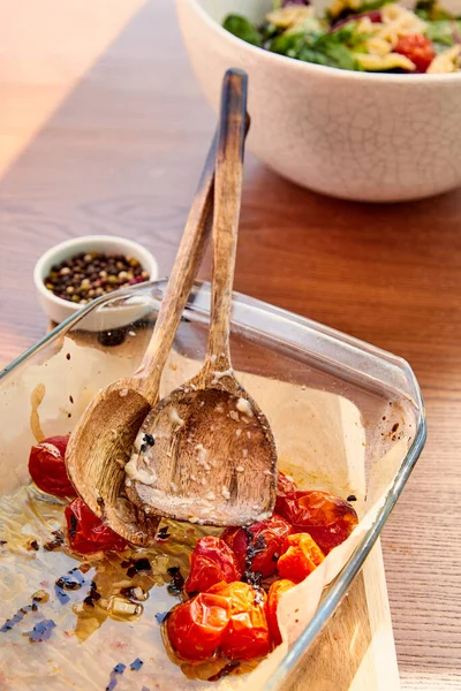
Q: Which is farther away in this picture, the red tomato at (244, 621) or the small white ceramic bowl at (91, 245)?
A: small white ceramic bowl
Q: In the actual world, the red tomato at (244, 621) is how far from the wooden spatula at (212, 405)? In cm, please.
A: 12.5
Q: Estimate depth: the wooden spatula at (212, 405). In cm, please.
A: 69.0
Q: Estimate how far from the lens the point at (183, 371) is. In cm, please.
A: 74.4
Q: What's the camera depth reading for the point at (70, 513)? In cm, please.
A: 67.4
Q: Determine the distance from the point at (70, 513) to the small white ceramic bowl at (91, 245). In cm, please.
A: 23.0
